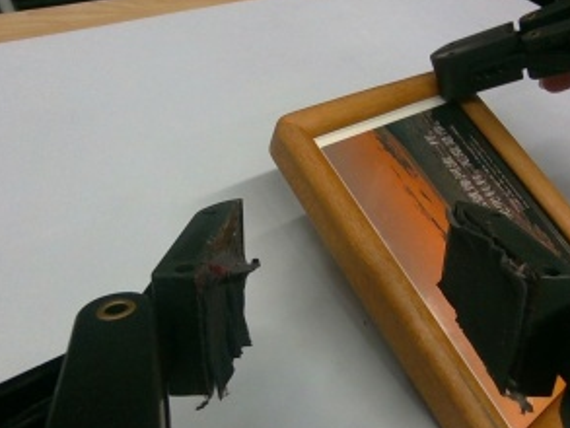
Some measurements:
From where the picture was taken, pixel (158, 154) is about 26 cm away.
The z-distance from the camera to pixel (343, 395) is 17 cm.
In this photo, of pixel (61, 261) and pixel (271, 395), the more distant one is pixel (61, 261).
